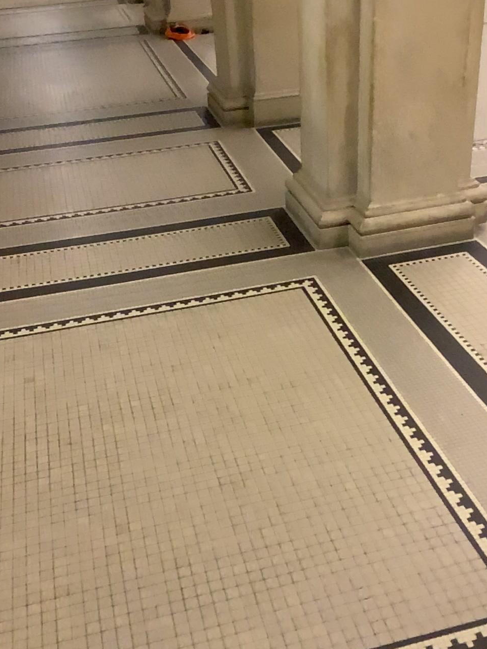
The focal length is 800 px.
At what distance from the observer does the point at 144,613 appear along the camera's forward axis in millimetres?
2561

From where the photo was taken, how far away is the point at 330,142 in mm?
4590

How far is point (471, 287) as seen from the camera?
4263 millimetres

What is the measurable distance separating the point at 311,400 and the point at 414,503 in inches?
29.4

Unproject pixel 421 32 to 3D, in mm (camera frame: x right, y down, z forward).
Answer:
(933, -1528, 4157)

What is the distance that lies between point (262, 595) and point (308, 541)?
27 centimetres

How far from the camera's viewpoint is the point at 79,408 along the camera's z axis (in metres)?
3.56

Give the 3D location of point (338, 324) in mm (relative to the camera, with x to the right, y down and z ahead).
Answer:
(477, 3, 4021)

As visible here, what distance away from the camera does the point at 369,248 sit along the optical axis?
184 inches

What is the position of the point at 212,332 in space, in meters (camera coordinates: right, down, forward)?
(-0.15, 0.04, 4.06)

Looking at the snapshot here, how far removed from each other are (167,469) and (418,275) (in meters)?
1.97

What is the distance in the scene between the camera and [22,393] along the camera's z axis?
3.69m

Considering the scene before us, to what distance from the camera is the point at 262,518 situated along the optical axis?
2.89 m

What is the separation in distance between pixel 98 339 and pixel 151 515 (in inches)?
52.8

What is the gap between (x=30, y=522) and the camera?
2.95 metres

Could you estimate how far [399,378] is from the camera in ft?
11.8

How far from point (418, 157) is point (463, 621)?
9.16 ft
